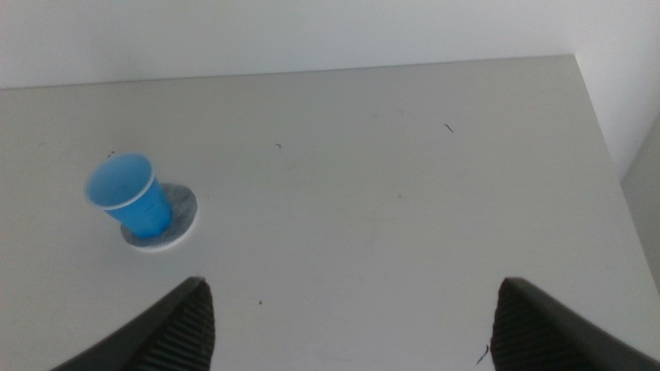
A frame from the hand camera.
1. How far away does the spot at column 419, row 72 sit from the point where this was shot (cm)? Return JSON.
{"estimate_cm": 64.5}
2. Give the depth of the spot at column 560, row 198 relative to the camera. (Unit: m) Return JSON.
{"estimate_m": 0.494}
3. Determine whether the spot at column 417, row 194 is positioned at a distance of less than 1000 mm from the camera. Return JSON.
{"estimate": true}
